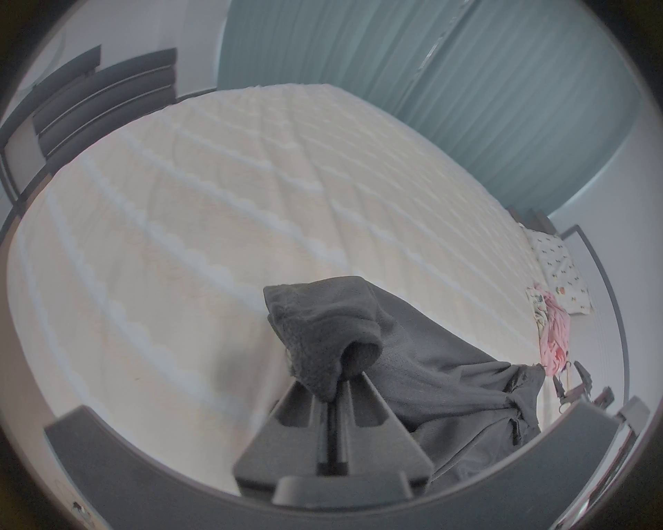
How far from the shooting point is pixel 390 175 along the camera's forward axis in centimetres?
32.8

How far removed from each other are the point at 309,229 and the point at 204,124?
288 mm

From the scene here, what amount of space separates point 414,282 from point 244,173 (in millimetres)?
250

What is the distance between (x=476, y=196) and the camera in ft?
2.006

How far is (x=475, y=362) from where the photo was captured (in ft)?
0.554

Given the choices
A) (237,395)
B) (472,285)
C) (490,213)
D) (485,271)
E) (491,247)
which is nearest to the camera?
(237,395)

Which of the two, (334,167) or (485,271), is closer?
(334,167)

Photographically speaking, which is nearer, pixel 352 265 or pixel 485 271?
pixel 352 265

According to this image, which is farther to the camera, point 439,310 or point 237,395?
point 439,310

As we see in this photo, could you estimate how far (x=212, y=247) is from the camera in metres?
0.139

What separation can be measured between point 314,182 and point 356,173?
0.099 metres

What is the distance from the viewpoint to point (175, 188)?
0.152m

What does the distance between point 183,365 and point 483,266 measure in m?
0.490

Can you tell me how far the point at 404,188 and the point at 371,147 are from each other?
149mm

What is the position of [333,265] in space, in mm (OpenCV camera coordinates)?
(3, 0, 175)

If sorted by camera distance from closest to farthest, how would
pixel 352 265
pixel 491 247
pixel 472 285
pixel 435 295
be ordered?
pixel 352 265
pixel 435 295
pixel 472 285
pixel 491 247

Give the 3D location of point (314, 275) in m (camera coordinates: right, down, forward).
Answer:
(-0.015, 0.009, 0.163)

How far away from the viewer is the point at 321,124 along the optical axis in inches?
13.96

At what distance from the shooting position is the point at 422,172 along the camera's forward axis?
0.425 meters

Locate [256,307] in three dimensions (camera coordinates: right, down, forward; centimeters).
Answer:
(-5.8, 3.3, 13.2)

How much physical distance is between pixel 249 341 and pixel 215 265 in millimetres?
68

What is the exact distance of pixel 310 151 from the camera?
267 mm

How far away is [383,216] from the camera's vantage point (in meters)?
0.246
